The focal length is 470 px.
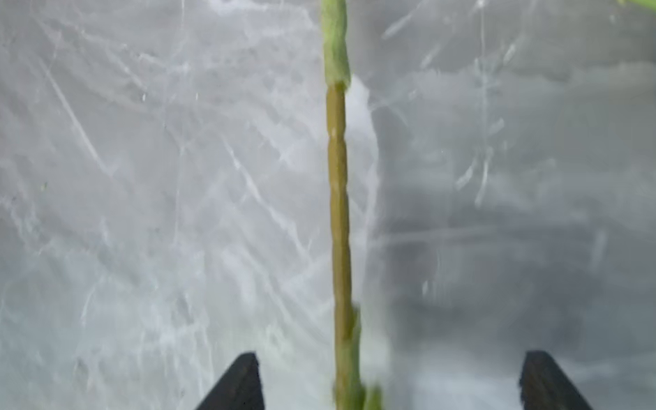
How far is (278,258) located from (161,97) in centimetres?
7.6

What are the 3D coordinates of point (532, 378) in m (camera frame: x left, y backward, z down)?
(-0.039, -0.091, 0.030)

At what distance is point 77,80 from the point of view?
20.8cm

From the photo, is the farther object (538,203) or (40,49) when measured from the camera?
(40,49)

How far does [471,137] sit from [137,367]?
141 millimetres

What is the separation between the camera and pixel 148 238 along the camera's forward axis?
0.190 meters

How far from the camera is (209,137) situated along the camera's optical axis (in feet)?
0.583

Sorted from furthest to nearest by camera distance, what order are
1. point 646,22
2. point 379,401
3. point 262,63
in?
point 262,63, point 379,401, point 646,22

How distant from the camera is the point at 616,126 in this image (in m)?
0.118

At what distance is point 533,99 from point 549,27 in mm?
21

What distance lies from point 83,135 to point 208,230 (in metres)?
0.073

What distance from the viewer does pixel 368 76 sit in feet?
0.490

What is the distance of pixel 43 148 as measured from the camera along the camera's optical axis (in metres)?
0.216

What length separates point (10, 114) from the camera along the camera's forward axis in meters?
0.226

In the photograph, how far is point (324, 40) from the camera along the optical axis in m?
0.152

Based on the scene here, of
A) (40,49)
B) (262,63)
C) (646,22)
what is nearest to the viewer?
(646,22)

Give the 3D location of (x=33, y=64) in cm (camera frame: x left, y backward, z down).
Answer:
(12.9, -22.0, -6.0)

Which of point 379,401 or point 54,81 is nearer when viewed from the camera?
point 379,401

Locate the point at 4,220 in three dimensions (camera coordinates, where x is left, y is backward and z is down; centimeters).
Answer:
(13.5, -22.6, 0.3)

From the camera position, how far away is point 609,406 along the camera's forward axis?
0.123 meters

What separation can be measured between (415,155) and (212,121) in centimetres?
7.8

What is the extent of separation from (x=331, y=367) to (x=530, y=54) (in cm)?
10.8

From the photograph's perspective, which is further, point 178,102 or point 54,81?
point 54,81
